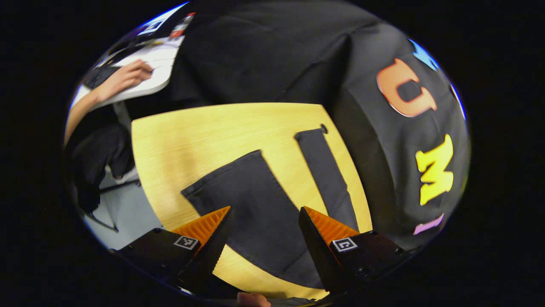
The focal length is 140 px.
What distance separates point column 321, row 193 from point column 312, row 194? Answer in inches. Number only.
1.5
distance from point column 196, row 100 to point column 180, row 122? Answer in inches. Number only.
25.4
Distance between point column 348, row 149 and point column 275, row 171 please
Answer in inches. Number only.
19.7
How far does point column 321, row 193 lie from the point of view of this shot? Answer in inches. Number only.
13.4
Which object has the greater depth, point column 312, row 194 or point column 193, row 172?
point column 312, row 194
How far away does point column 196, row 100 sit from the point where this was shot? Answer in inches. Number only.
27.1
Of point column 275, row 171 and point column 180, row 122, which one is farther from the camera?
point column 275, row 171
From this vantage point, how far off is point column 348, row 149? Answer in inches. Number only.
24.0
